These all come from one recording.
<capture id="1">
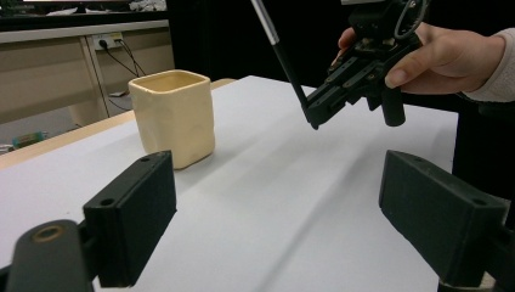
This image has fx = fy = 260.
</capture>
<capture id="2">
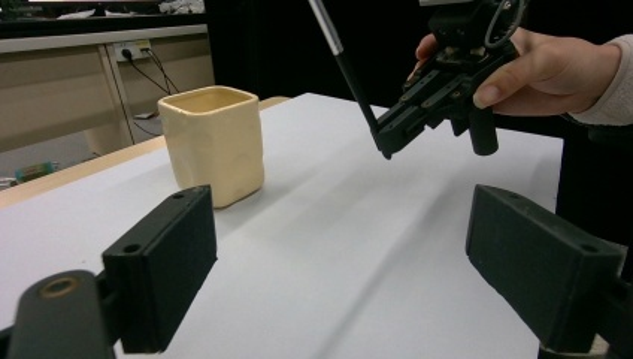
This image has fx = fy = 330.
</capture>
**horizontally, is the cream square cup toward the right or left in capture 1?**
left

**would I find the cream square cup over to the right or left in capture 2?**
left

